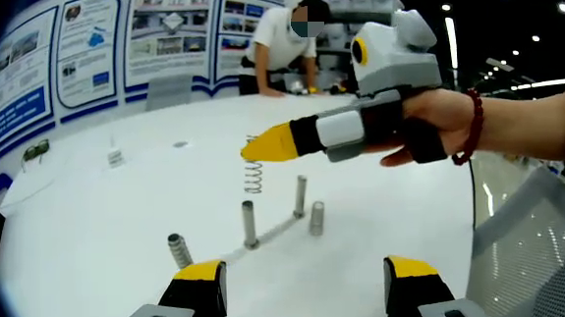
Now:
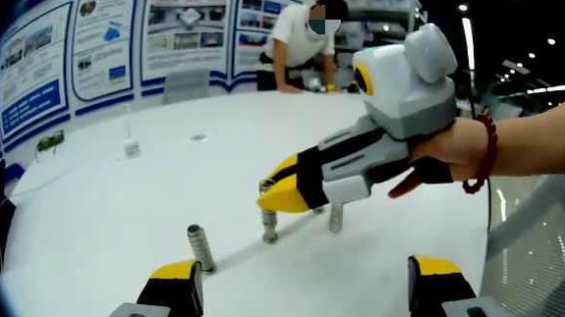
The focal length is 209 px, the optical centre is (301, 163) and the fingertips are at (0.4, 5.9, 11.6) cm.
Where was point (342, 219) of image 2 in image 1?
[323, 223]
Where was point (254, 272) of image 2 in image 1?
[237, 278]
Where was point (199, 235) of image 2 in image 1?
[180, 243]
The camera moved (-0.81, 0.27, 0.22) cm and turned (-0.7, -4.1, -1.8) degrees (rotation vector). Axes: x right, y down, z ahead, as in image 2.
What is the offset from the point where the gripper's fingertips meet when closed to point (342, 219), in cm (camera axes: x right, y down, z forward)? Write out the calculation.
Match in image 1: (323, 223)
Lens distortion: small
Corrected for the turn = (323, 223) rotated by (0.7, 4.1, 1.8) degrees = (336, 222)
Parallax in x = 336 − 342 = -6 px, too small to triangulate
Estimated depth ≈ 25.9 cm
Right of the camera ≈ 5.4 cm
Down from the camera ≈ 7.2 cm
Offset = (right, down, depth) − fingertips = (5.4, 7.2, 25.9) − (0.4, 5.9, 11.6) = (5.0, 1.3, 14.3) cm
Between the fingers? no
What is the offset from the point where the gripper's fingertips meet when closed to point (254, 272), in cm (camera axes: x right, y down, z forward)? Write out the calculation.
Match in image 1: (237, 278)
Lens distortion: too large to triangulate
Estimated depth ≈ 18.0 cm
Right of the camera ≈ -4.5 cm
Down from the camera ≈ 10.6 cm
Offset = (right, down, depth) − fingertips = (-4.5, 10.6, 18.0) − (0.4, 5.9, 11.6) = (-4.9, 4.7, 6.4) cm
Between the fingers? no
